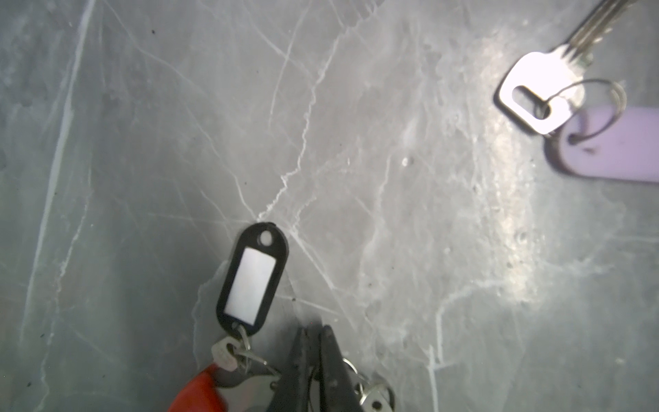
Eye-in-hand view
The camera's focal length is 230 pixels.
Operator: Compute the up-down displacement of the black-tagged key seen at (224, 353) from the gripper's pointing axis in the tool frame. In inches, please. Number only. Positive means down.
Robot: 0.6
Operator: what depth is the black-tagged key seen at (224, 353) at
In inches, please. Number only.
Robot: 4.2
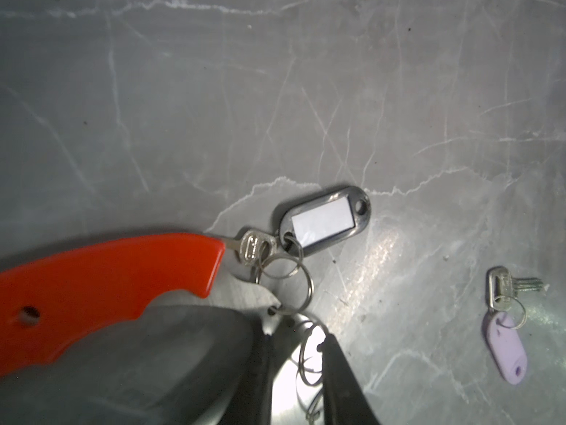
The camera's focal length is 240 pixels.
Operator: Compute the up-down displacement of the black-framed tag key seen at (324, 221) from the gripper's pointing axis in the tool frame. In inches, please. Number only. Use signs: + is down.
Robot: -1.3
Operator: what depth is the lilac tag key seen at (506, 348) at
In inches, please. Number only.
Robot: 6.0
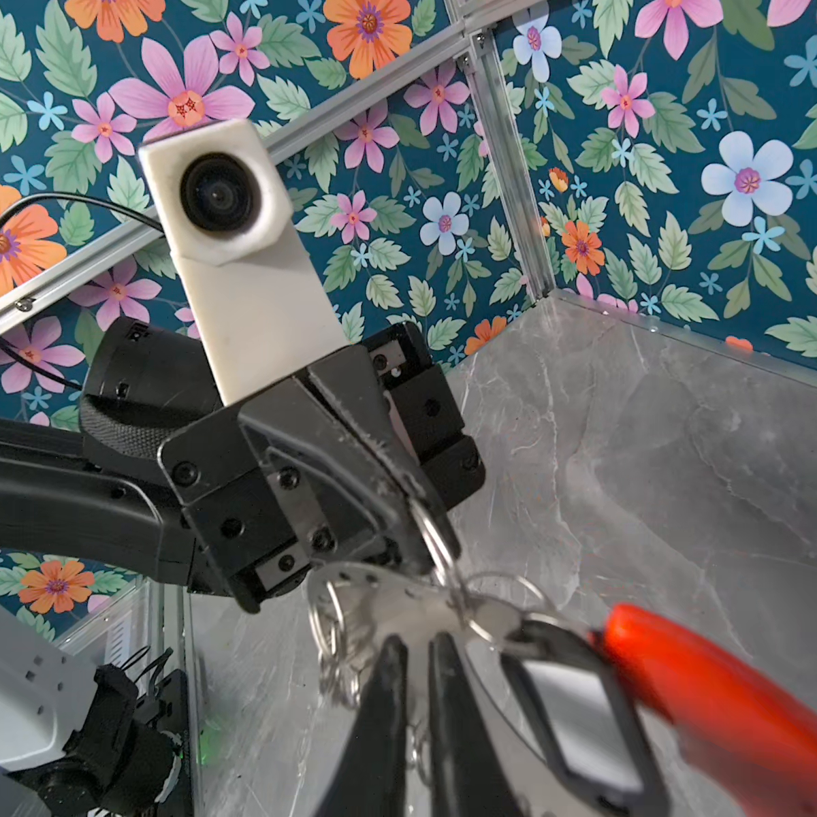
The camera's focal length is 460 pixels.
Operator: what depth is the black-framed tag seen at (570, 707) at
In inches, please. Number only.
Robot: 3.5
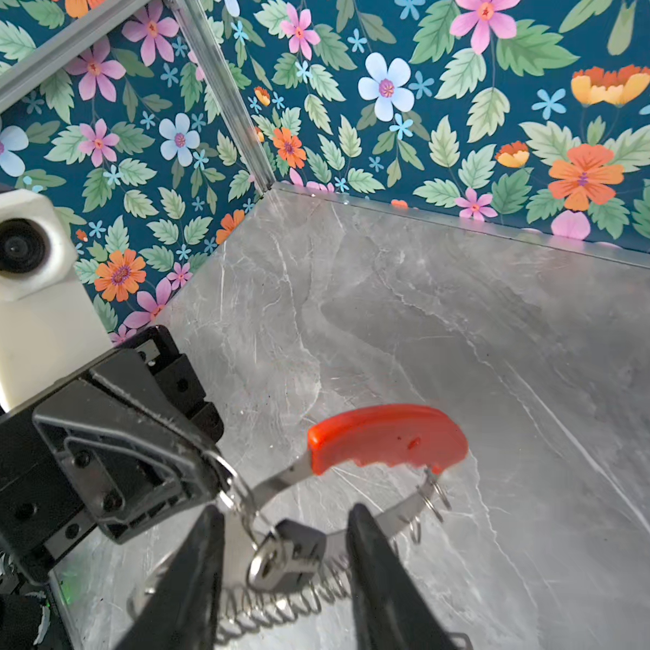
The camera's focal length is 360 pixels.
Operator: what depth is the black-tag key seen at (291, 554) at
In inches, please. Number only.
Robot: 4.2
